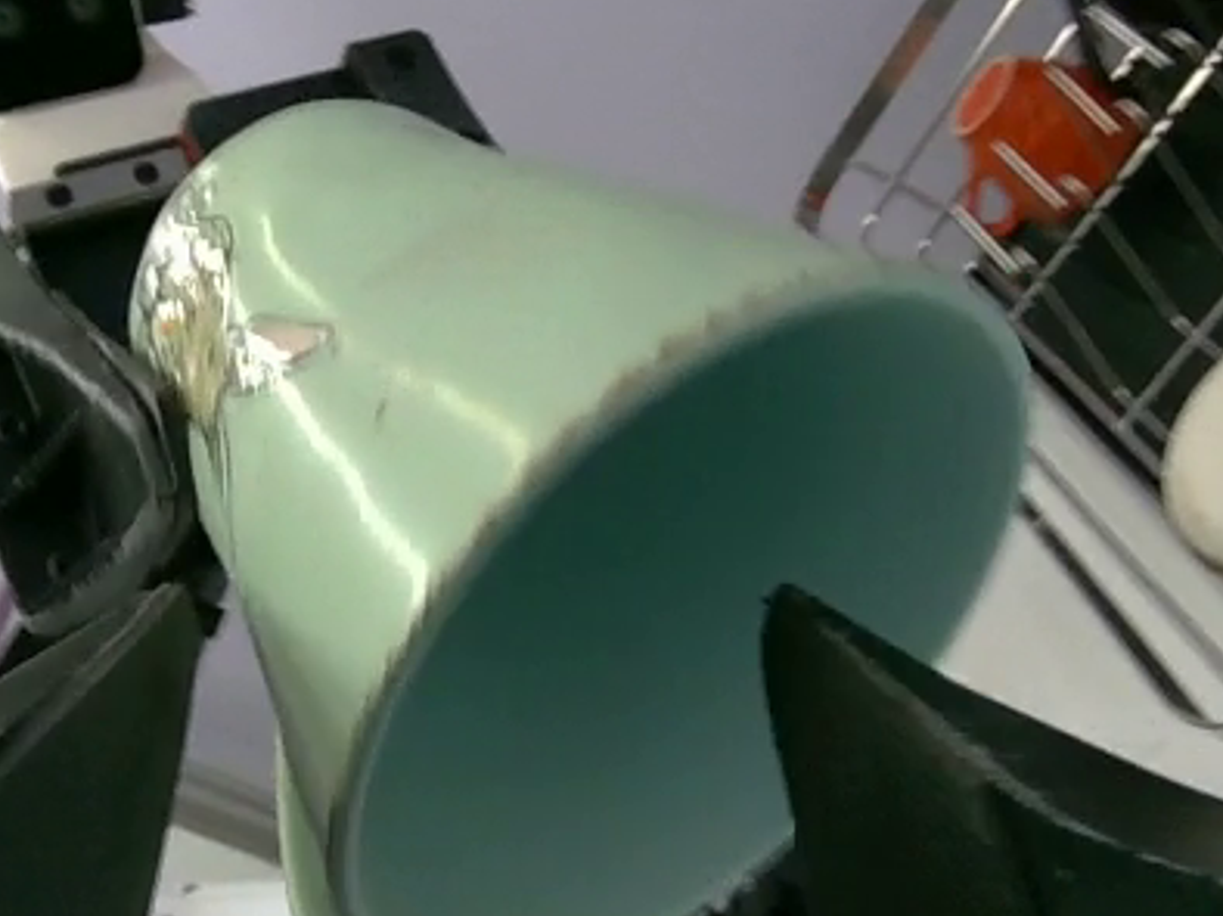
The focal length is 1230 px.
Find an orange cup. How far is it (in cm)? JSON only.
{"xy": [1041, 113], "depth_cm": 49.7}
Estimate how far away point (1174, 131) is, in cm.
46.5
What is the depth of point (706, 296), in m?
0.120
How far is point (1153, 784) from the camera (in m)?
0.086
